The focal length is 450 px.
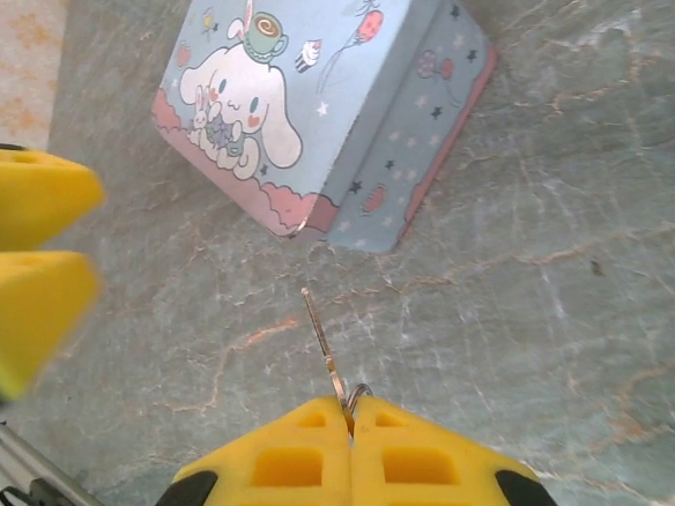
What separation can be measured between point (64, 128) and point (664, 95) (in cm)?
71.3

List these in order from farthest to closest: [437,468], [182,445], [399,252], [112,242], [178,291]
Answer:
[112,242] → [178,291] → [182,445] → [399,252] → [437,468]

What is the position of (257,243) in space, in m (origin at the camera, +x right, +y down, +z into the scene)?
(-0.058, -0.007, 0.328)

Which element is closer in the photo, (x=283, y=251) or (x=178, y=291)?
(x=283, y=251)

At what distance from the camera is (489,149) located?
0.22 metres

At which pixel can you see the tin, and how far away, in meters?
(316, 92), 0.194 meters

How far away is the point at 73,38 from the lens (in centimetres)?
67.5

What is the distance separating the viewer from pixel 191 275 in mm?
380

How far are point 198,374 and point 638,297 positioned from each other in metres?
0.30

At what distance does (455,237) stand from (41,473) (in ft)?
1.91

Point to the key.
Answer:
(324, 347)

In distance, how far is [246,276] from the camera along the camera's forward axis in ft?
1.09

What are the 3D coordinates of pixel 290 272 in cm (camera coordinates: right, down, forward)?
(-3.1, 1.3, 30.1)

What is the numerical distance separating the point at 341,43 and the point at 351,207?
0.07 metres

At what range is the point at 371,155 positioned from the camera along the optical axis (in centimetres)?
19.5

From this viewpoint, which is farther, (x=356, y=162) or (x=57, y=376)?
(x=57, y=376)

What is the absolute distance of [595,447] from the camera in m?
0.17

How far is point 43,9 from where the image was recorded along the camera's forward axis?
74.1 centimetres

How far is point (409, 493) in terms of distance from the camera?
0.194ft
